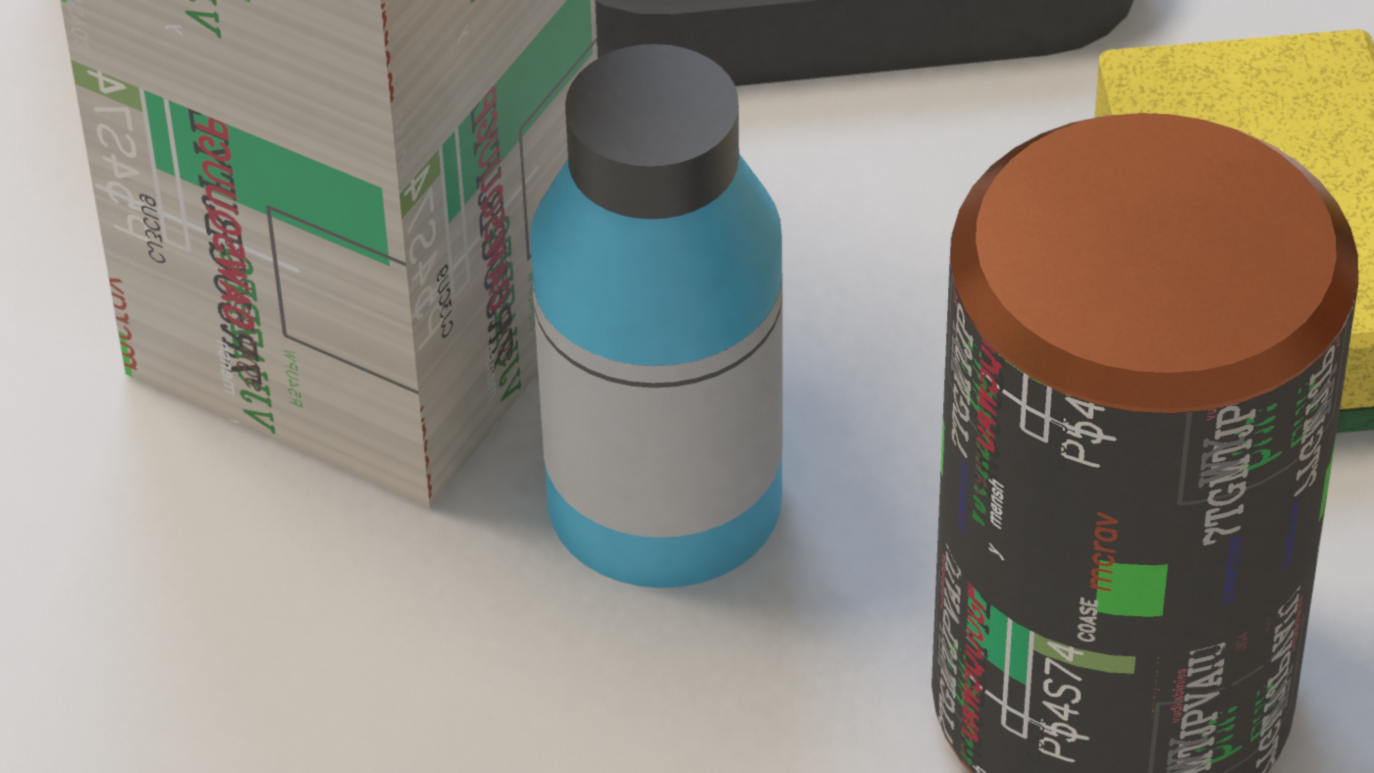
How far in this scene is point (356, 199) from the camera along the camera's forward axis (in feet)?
2.45

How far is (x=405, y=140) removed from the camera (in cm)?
73.5

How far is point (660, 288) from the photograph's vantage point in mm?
734

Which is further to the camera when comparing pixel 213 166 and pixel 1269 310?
pixel 213 166

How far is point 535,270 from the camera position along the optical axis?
75.0 centimetres

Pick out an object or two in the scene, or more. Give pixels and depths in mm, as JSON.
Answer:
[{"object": "can", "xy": [1136, 448], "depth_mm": 670}]

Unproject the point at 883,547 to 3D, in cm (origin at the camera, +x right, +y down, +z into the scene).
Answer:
(3.7, 3.0, 79.7)

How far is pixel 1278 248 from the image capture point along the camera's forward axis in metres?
0.68

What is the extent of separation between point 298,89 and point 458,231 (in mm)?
49

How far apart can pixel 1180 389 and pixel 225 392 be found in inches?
8.88

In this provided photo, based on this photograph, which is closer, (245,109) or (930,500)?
(245,109)

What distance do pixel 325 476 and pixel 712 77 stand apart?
129 millimetres

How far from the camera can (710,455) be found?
2.513 feet

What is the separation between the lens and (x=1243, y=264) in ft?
2.22

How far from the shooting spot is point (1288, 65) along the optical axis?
2.766 feet

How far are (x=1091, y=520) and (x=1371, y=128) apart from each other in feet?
0.58

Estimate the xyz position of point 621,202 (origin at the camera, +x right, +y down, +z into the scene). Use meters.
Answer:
(-0.011, -0.032, 0.726)

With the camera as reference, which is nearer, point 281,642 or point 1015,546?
point 1015,546
